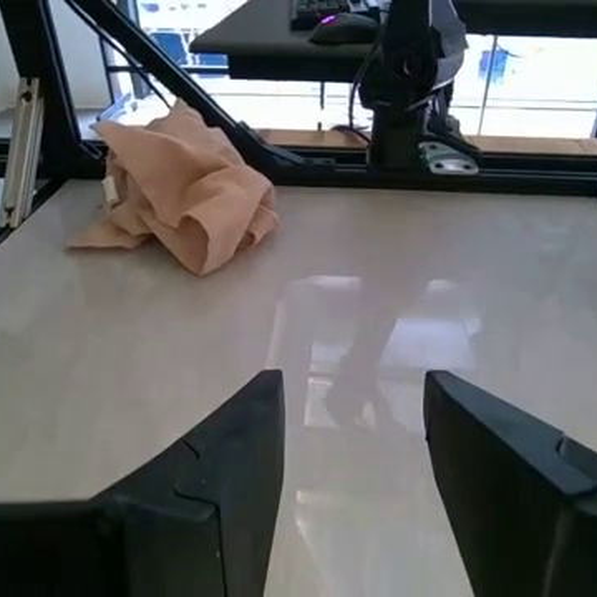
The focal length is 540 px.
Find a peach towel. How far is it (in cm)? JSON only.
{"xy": [194, 201], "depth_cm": 43.7}
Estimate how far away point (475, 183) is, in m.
0.547
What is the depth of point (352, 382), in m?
0.333
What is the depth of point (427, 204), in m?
0.530
